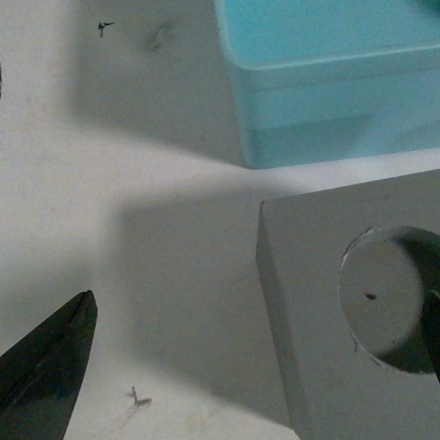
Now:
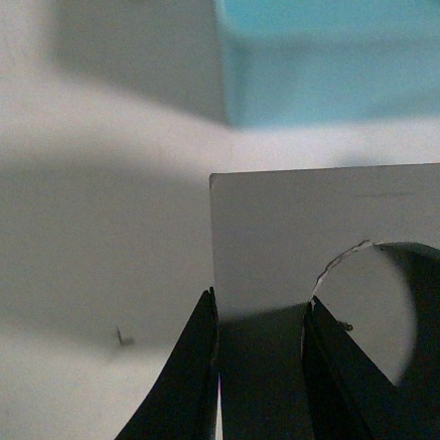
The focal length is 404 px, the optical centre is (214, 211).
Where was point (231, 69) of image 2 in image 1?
[239, 103]
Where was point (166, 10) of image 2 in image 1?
[181, 61]
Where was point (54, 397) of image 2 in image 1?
out of view
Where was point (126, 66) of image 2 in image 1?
[142, 115]
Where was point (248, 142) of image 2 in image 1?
[266, 182]
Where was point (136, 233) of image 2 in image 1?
[152, 281]
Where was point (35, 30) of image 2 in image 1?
[56, 88]
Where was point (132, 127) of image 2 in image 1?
[148, 173]
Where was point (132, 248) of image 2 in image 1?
[148, 297]
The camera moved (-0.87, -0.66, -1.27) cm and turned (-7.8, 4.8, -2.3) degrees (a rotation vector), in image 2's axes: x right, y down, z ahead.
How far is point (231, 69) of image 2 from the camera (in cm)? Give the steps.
In image 1: (239, 103)
Lens distortion: small
Corrected for the turn = (239, 103) rotated by (7.8, -4.8, 2.3) degrees = (211, 42)
Shift in y = 42 − 69 = -27 px
Pixels from centre = 42 − 211 = -169 px
Depth = (focal length × move down − pixels from centre × move ahead) / shift = (404 × (-0.66) − (-169) × (-1.27)) / (-27) = (-266.64 − 214.63) / (-27) = -481.27 / (-27) = 17.8 cm
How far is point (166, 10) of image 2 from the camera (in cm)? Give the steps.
In image 1: (181, 61)
Lens distortion: small
Corrected for the turn = (181, 61) rotated by (7.8, -4.8, 2.3) degrees = (151, -9)
Shift in y = -9 − 10 = -19 px
Pixels from centre = -9 − 211 = -220 px
Depth = (focal length × move down − pixels from centre × move ahead) / shift = (404 × (-0.66) − (-220) × (-1.27)) / (-19) = (-266.64 − 279.4) / (-19) = -546.04 / (-19) = 28.7 cm
